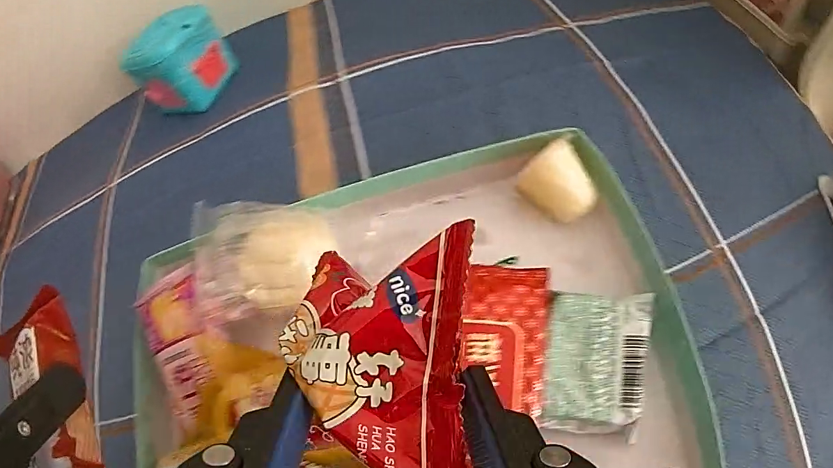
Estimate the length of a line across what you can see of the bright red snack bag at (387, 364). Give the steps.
Physical span ≈ 4.0 cm
Endpoints: (293, 362), (457, 367)
Apparent span = sqrt((457 - 293)^2 + (367 - 362)^2) = 164 px
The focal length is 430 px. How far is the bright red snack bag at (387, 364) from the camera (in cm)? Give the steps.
Distance from the camera = focal length * physical span / apparent span = 430 * 4.0 / 164 = 10.5 cm
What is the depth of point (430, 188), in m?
0.251
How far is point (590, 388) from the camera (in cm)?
16.4
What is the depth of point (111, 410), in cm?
25.3
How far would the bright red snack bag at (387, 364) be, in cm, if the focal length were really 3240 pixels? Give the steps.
Distance from the camera = focal length * physical span / apparent span = 3240 * 4.0 / 164 = 79.0 cm
